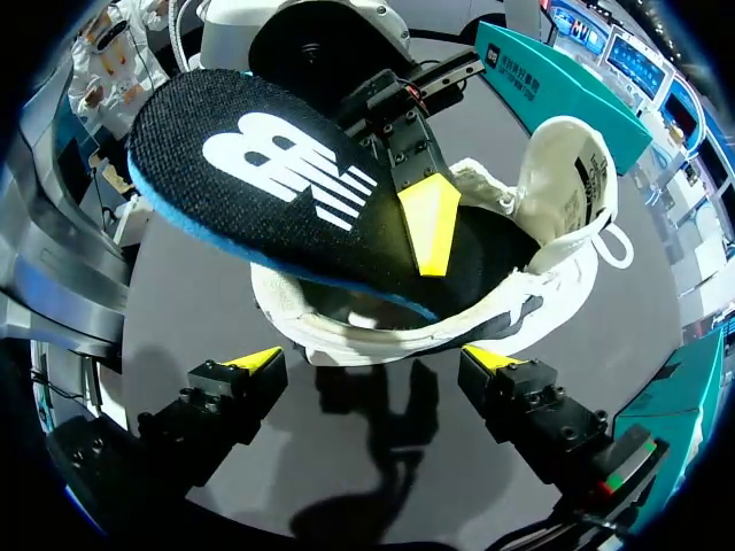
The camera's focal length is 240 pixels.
Which is closer: the surface at (x=481, y=432), the surface at (x=209, y=349)? The surface at (x=481, y=432)
Which is closer: the surface at (x=351, y=238), the surface at (x=412, y=356)? The surface at (x=351, y=238)
Camera distance of the surface at (x=436, y=456) (inches)? 5.8in
Not the pixel distance, the real one: how far is the surface at (x=457, y=426) from the surface at (x=436, y=456) (inches)? 1.2in
How far back from the lens is the surface at (x=346, y=393) (inches)? 6.8in
Where along the depth axis is the surface at (x=457, y=426), counting from the camera (inches)? 6.2in
